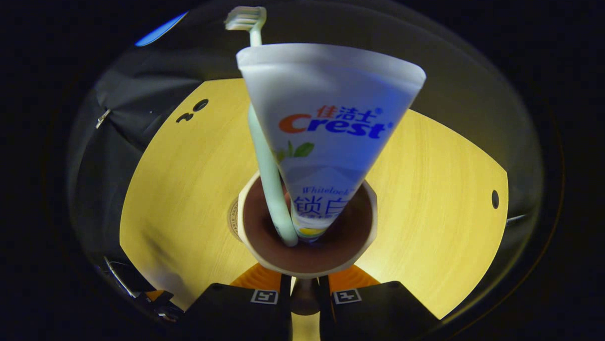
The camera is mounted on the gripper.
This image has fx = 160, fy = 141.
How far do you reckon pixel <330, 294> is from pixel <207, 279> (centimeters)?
about 27.1 cm
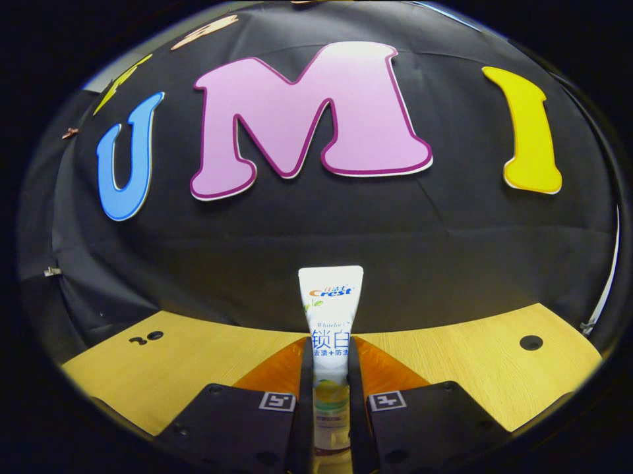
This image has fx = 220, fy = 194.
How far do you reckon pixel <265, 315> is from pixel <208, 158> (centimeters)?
about 35.1 cm
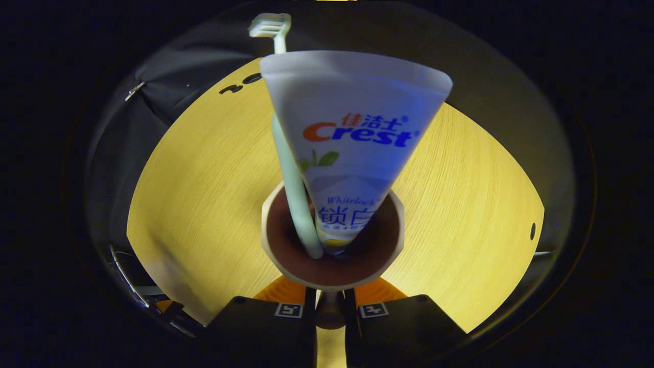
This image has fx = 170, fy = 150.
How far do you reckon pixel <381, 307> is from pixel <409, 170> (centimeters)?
about 18.5 cm
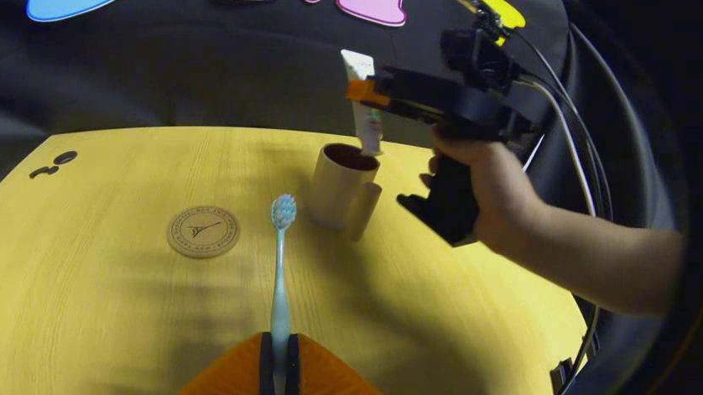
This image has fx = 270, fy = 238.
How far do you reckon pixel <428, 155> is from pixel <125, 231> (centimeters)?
about 69.3 cm
